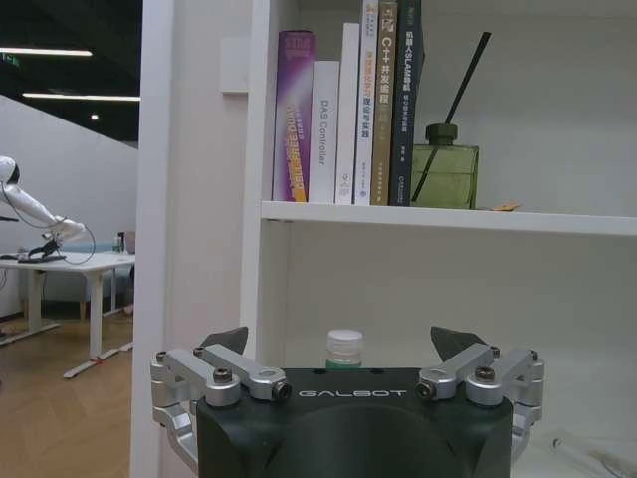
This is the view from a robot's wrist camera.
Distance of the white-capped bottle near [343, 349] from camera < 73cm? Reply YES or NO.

YES

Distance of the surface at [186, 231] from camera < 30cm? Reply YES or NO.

NO

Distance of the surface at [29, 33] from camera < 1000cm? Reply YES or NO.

YES

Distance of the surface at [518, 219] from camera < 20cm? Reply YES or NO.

NO

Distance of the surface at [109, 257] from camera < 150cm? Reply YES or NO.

NO

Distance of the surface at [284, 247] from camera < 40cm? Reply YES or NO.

NO

